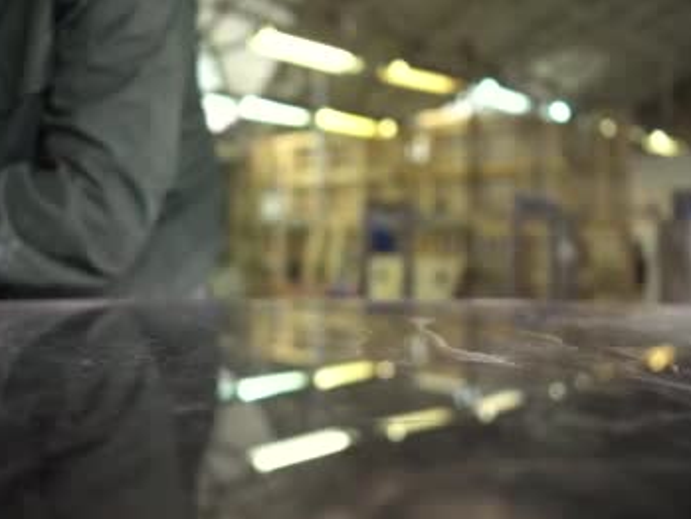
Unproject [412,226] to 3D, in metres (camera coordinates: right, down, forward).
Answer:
(0.44, -0.22, 4.73)

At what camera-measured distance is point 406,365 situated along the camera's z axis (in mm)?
484

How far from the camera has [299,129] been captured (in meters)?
8.01

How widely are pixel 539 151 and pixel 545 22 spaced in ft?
8.77

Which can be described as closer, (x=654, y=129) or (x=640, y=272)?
(x=640, y=272)

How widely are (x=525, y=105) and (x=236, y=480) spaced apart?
7.46m

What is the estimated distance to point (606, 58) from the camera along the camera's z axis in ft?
29.8

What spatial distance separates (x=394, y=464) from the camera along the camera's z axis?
0.26 metres

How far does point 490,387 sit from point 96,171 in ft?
1.93

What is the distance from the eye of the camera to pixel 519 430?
0.31 meters

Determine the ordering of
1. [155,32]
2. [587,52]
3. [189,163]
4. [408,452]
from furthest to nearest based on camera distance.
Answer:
[587,52] → [189,163] → [155,32] → [408,452]

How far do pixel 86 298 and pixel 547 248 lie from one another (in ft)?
15.9

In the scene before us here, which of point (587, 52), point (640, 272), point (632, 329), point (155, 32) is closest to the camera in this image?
point (632, 329)

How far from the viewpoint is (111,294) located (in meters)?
1.05

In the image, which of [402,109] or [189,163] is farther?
[402,109]

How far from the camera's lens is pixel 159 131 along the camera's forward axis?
889mm

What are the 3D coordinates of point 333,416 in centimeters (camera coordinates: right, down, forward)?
(-1, 7, 34)

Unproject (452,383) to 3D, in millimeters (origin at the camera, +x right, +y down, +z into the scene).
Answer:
(62, 71, 418)

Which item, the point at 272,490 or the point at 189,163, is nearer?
the point at 272,490

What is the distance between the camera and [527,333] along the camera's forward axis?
67cm

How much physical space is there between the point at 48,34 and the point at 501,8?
7.30 meters

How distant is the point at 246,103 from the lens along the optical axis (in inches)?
274

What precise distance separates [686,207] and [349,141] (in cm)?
315
